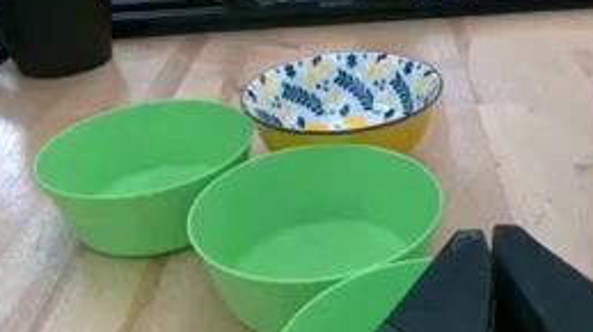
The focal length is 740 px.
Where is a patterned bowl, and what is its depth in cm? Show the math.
Pixel: (337, 99)
Opposite edges: (243, 100), (433, 103)
Size in the image = sqrt((433 - 243)^2 + (103 - 100)^2) = 190 px
True size: about 11.7 cm
Depth = focal length * true size / size in the image = 740 * 11.7 / 190 = 45.6 cm
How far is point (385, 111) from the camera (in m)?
0.492
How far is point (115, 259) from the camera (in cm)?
39.5
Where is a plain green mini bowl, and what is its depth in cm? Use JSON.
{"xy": [127, 168], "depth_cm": 46.4}
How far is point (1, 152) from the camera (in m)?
0.518
